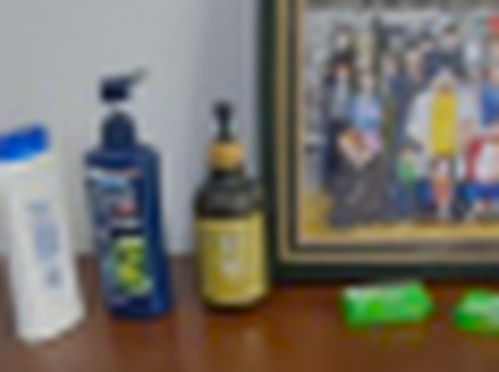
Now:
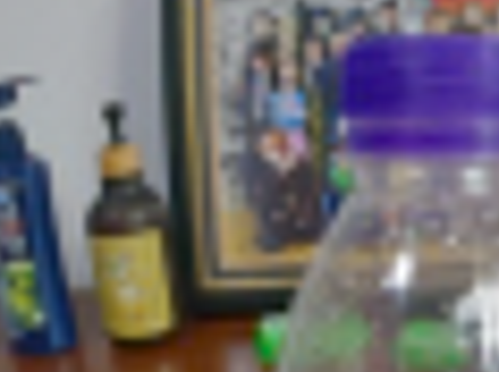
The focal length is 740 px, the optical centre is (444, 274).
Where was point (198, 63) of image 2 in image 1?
[289, 66]
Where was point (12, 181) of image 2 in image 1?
[129, 169]
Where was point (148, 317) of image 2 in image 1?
[245, 286]
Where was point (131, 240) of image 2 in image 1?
[236, 223]
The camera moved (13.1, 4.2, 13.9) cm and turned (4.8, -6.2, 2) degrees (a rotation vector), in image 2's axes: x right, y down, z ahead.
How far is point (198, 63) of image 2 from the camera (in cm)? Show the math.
Same point in image 1: (289, 66)
Lens distortion: too large to triangulate
Depth ~ 60.7 cm
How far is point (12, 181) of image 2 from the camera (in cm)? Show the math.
Same point in image 1: (129, 169)
Lens distortion: too large to triangulate
Depth ~ 52.6 cm
